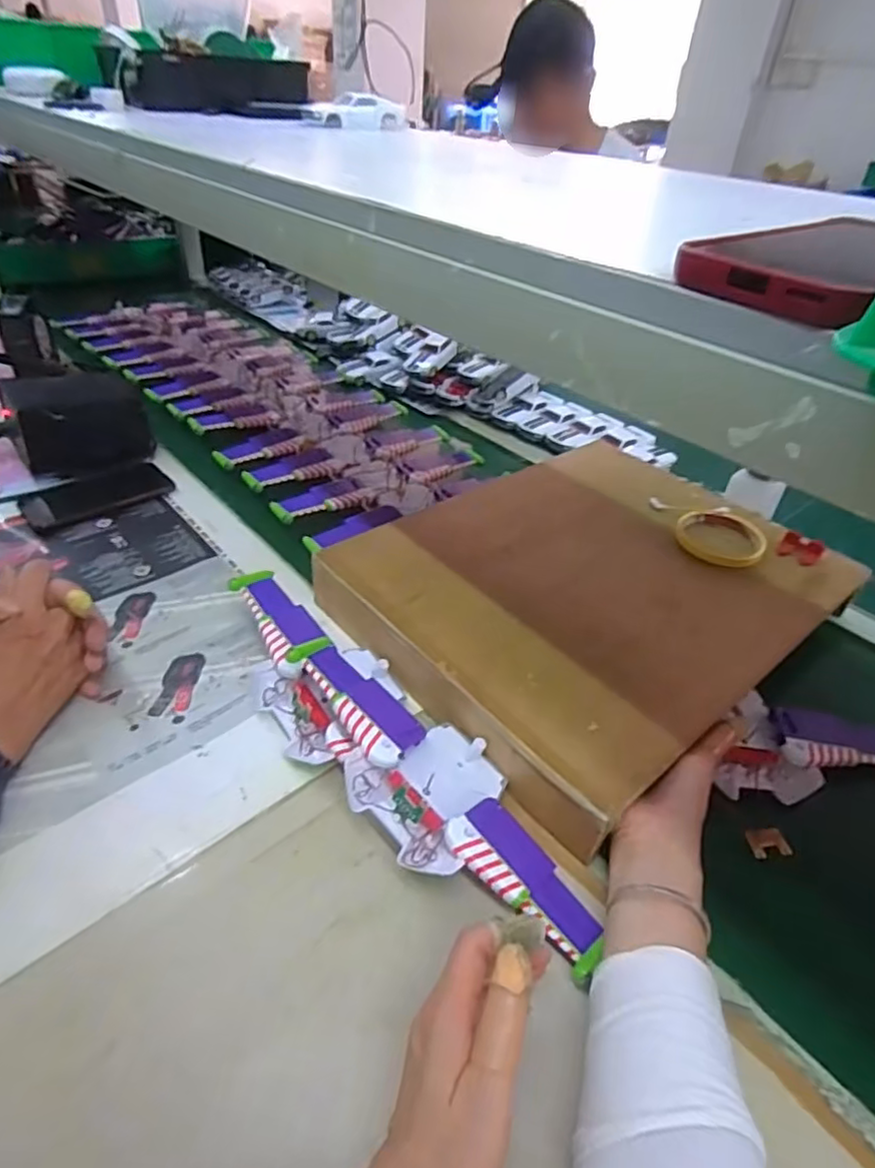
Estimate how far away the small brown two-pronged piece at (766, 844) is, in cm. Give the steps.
Endpoints: (747, 844), (789, 844)
Real size ≈ 3.0 cm
Size in the image = 789 - 747 = 42 px
Focal length ≈ 620 px
Distance = focal length × real size / size in the image = 620 × 3.0 / 42 = 44.3 cm
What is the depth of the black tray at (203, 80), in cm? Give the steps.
Endpoints: (103, 76), (308, 89)
Real size ≈ 29.2 cm
Size in the image = √((308 - 103)² + (89 - 76)²) = 205 px
Distance = focal length × real size / size in the image = 620 × 29.2 / 205 = 88.3 cm
